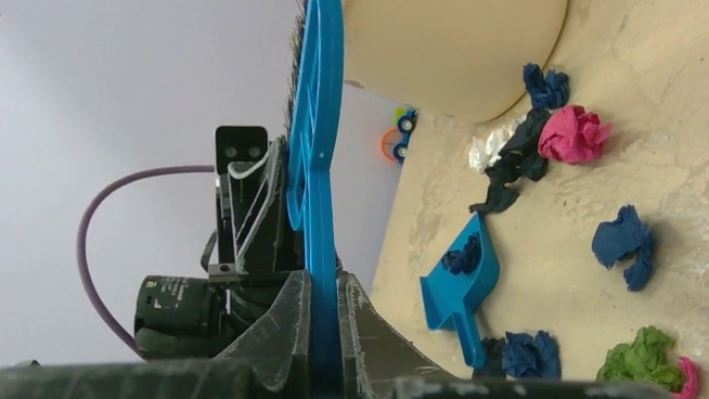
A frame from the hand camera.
If the blue dustpan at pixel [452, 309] stays put, which way does the pink scrap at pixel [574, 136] go to reach it, right or left?
left
The pink scrap won't move. To reach it, does the blue dustpan go up or down in the image?
up
Does forward motion of 110 mm put the gripper's fingertips on the near side of the point level with the pink scrap? Reply YES or NO.
YES
